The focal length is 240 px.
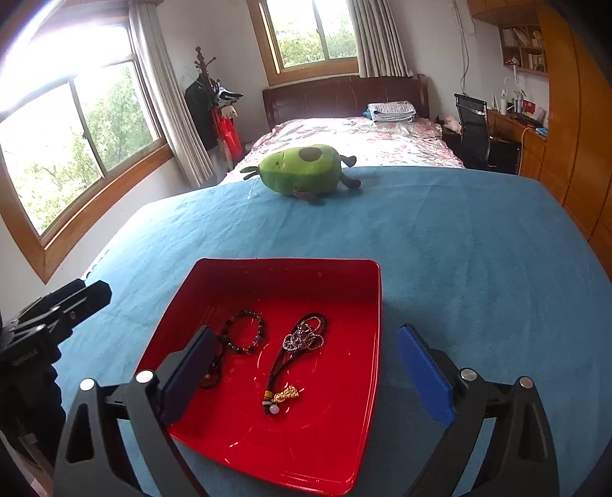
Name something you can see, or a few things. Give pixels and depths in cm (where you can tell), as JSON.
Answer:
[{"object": "green avocado plush", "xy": [300, 172], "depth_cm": 45.4}, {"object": "bed", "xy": [356, 138], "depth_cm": 171.5}, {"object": "red tray", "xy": [337, 279], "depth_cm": 27.7}, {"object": "blue cloth", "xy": [478, 249], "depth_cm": 29.9}, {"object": "office chair", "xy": [474, 130], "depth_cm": 143.0}, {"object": "dark bead bracelet", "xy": [245, 332]}]

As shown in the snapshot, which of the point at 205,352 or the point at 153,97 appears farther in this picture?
the point at 153,97

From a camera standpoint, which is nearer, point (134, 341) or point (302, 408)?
point (302, 408)

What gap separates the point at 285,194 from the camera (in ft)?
1.652

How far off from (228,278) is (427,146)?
68.62 inches

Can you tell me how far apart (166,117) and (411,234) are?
198.6 centimetres

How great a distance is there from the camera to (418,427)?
0.167 m

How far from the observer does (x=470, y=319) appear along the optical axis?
0.755ft

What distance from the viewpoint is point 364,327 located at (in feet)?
0.867

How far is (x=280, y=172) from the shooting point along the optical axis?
46.8 centimetres

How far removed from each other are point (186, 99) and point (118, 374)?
222.1cm

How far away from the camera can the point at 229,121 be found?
193.0cm

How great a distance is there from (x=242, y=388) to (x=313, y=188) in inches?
15.23

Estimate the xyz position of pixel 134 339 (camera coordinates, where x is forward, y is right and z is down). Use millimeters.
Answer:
(311, -296, 135)

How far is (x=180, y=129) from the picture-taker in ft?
4.994

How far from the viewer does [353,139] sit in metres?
1.701

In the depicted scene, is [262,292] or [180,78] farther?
[180,78]

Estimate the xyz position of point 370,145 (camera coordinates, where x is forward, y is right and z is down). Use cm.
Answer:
(155.6, 48.7, -86.7)
